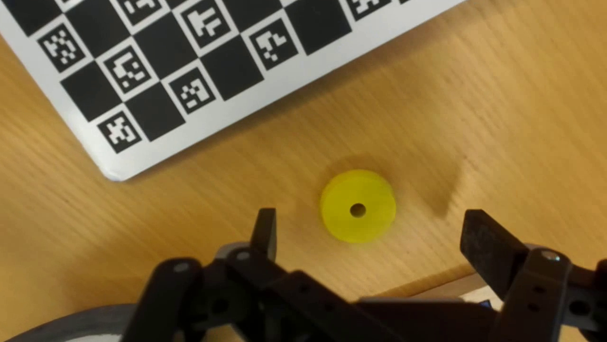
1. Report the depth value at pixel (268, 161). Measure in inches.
6.6
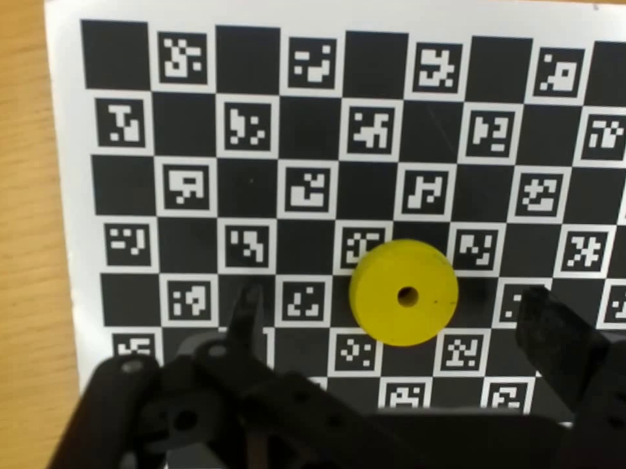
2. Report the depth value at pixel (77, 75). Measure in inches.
5.6
